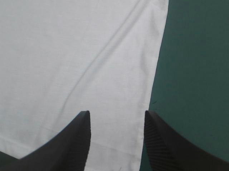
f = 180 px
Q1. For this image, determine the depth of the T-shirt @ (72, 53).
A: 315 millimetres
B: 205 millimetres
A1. A: 315 millimetres

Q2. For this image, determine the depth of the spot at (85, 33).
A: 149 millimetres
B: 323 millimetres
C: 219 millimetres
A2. B: 323 millimetres

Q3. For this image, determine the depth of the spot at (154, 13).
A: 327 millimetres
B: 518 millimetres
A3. A: 327 millimetres

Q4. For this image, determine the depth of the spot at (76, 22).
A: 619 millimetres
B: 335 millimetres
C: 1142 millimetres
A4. B: 335 millimetres

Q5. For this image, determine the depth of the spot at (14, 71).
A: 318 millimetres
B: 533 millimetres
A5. A: 318 millimetres

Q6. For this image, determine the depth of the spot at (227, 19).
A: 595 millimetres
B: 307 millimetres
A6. B: 307 millimetres

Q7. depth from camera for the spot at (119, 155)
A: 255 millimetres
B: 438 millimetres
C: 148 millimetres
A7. A: 255 millimetres

